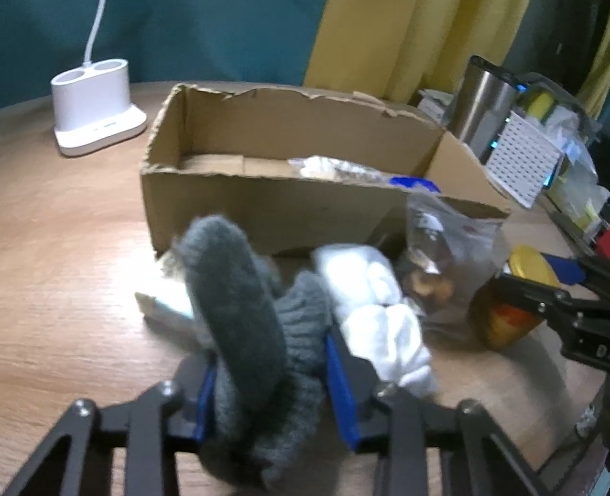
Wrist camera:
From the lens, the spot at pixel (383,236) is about 7.3 inches away.
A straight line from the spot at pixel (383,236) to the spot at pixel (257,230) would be 3.1 inches long.
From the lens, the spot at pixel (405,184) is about 9.7 inches away.
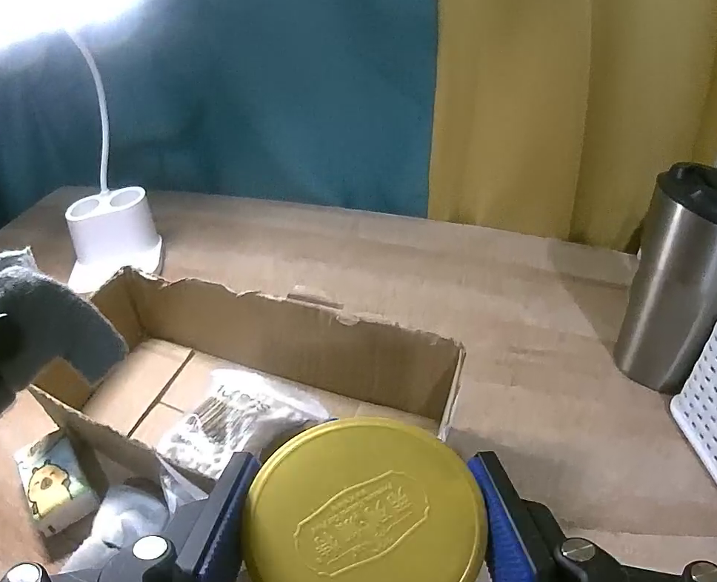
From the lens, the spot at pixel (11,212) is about 23.0 inches away.
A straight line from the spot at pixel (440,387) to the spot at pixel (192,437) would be 5.9 inches long.
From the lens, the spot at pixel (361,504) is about 3.6 inches away.
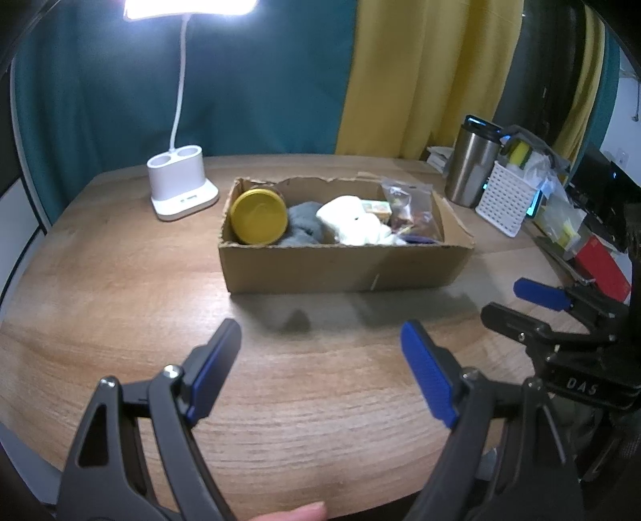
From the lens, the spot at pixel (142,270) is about 9.2 inches away.
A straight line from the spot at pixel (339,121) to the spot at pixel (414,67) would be 8.3 inches long.
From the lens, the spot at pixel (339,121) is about 18.6 inches away.
